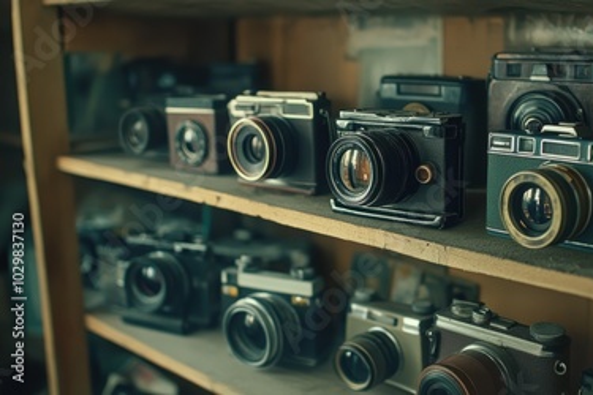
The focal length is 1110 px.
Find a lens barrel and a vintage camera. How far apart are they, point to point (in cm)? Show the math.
Lens barrel: pixel (367, 359), depth ≈ 105.9 cm
Vintage camera: pixel (565, 191), depth ≈ 84.5 cm
Offset in the image plane ≈ 22.3 cm
Depth offset = 105.9 - 84.5 = 21.4 cm
Total distance = √(offset in the image plane² + depth offset²) = √(22.3² + 21.4²) = 30.9 cm
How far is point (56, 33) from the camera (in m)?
1.23
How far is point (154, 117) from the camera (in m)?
1.23
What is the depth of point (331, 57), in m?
1.28
